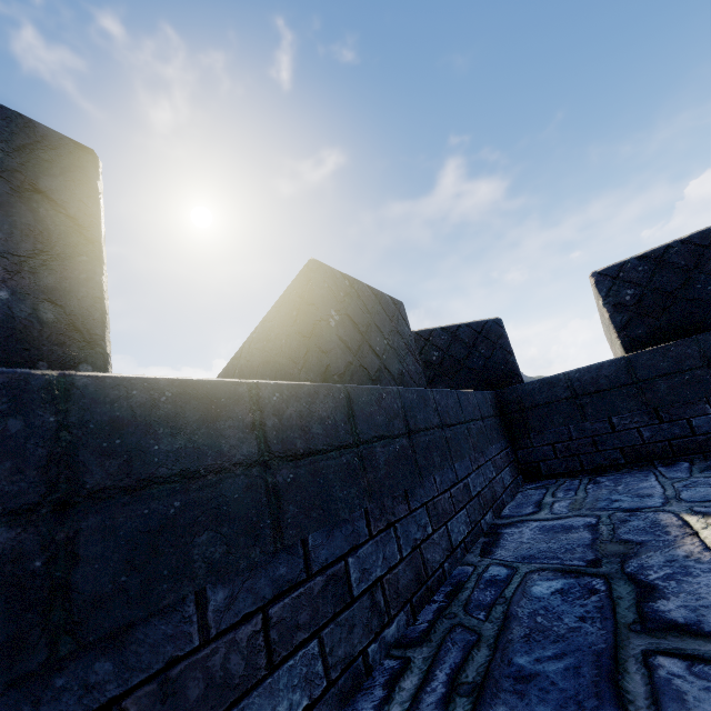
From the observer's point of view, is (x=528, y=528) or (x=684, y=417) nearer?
(x=528, y=528)

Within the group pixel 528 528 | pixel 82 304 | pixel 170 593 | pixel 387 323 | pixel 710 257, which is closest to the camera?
pixel 170 593

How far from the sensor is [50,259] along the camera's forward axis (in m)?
1.07

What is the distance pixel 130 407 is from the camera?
33.5 inches

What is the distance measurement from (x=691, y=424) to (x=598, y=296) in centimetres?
149

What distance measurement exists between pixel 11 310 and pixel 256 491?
2.70ft

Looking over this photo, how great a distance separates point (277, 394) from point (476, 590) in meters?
1.30

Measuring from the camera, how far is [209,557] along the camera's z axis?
886 millimetres

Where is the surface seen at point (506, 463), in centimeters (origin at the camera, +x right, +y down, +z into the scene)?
(148, 106, 348)

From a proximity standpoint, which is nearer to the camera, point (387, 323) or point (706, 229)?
point (387, 323)

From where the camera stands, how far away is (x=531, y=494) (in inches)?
127

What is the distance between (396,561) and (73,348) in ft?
4.68

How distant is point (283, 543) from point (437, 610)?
893mm

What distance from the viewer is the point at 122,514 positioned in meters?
0.77

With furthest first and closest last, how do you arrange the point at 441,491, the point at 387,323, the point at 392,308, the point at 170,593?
the point at 392,308 > the point at 387,323 > the point at 441,491 > the point at 170,593

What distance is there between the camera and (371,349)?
2.57 metres

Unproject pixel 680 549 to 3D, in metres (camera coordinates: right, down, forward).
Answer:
(1.42, 0.85, 1.56)

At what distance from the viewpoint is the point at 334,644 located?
1.12 meters

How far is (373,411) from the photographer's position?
176 cm

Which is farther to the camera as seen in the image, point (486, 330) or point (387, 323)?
point (486, 330)

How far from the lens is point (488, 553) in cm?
204

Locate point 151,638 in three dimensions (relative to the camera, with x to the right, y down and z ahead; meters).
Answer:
(-0.43, 0.59, 0.74)

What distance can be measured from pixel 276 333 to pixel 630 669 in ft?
7.23
